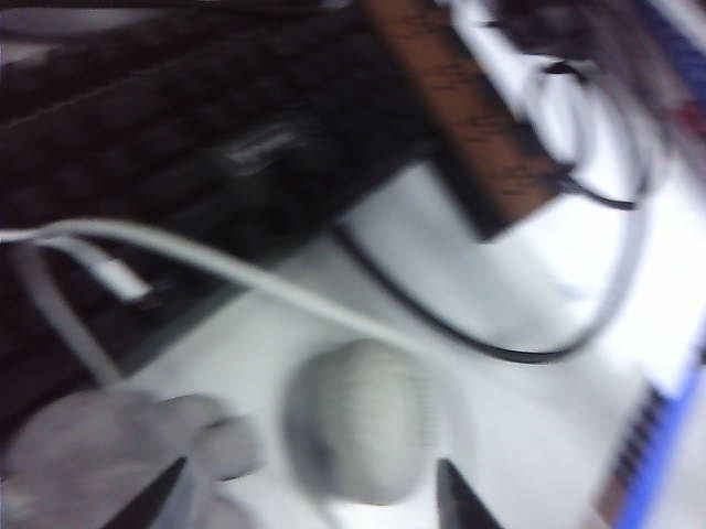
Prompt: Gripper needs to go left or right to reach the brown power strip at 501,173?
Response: I'm going with right.

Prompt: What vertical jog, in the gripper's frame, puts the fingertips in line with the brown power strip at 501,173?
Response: It's 2.9 centimetres down in the gripper's frame.

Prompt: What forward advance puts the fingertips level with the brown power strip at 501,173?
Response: The brown power strip at 501,173 is 25.9 centimetres ahead.

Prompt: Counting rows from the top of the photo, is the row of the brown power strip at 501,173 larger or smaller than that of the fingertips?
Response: The row number is smaller for the brown power strip at 501,173.

